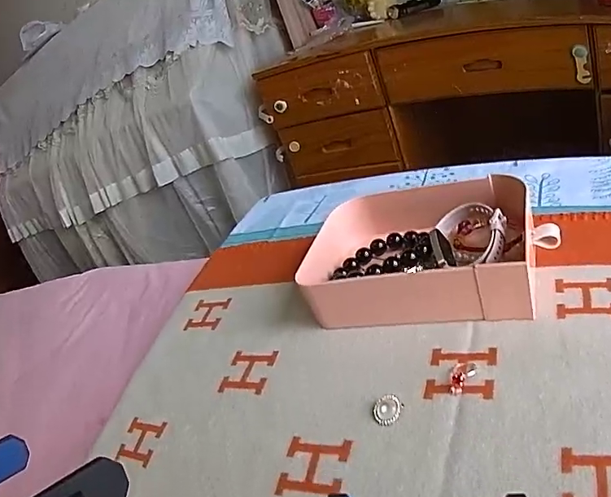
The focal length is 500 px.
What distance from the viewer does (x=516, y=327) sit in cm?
31.4

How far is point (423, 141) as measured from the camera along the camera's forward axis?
1.346 m

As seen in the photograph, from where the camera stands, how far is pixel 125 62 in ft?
4.846

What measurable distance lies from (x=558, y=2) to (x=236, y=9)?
0.875 meters

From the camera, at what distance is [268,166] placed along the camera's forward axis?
1.520m

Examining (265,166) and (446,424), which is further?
(265,166)

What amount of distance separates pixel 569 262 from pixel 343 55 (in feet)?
3.142

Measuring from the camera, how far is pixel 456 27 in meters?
1.016

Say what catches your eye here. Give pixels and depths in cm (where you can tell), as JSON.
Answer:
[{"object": "pink-strap watch", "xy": [479, 235]}, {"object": "red-stone ring", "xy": [459, 377]}, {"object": "pink tray", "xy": [416, 304], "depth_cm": 34.6}, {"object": "round pearl brooch", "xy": [388, 410], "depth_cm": 29.9}]

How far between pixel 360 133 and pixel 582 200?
2.994ft

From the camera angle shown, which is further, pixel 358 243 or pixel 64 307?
pixel 64 307

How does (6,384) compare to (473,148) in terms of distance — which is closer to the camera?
(6,384)

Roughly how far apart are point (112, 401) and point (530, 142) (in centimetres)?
132.2

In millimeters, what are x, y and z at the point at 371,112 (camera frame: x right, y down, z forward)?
(150, -348, 1231)

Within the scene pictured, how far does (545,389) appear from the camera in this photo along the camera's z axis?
26.4 centimetres

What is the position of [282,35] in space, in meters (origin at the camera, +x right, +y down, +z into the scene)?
(-0.105, -0.688, 1.507)

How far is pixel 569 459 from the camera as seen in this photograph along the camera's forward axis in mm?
220

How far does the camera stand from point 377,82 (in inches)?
46.19
